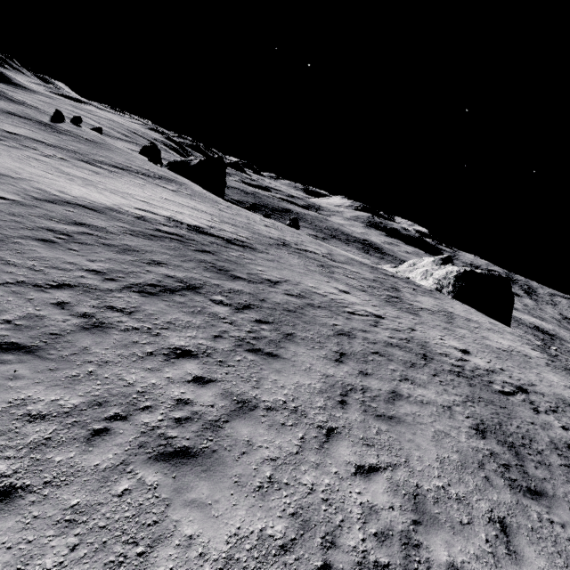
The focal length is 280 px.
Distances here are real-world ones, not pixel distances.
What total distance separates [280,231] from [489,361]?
22.0 m

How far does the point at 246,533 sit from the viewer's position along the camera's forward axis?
14.0ft

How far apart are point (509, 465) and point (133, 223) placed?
60.6 feet

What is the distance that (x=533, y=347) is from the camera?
82.0ft

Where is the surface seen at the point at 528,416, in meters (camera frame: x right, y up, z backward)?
(10.30, -5.56, -12.05)

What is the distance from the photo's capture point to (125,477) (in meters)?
4.32

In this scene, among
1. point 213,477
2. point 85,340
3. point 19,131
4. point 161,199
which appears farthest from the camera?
point 19,131

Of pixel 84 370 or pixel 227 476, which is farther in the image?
pixel 84 370

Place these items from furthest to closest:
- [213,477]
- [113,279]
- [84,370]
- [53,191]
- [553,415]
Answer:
[53,191] > [553,415] > [113,279] > [84,370] > [213,477]

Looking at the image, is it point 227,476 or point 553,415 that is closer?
point 227,476

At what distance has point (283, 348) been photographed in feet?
31.2

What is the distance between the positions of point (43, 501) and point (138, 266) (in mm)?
8358

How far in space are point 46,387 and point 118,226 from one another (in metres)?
10.8

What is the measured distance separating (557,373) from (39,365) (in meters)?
28.5

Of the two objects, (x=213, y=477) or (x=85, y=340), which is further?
(x=85, y=340)

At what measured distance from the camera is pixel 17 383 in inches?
197

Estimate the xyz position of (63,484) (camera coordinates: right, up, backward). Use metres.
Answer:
(-3.08, -2.78, -3.96)

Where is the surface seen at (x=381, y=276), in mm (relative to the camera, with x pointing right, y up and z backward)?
(9960, 872, -29375)

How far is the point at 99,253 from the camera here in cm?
1066

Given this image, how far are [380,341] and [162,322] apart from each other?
9.73 meters

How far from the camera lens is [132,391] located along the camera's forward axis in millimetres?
5758

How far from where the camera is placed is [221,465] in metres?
5.07

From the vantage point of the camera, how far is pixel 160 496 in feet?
14.0
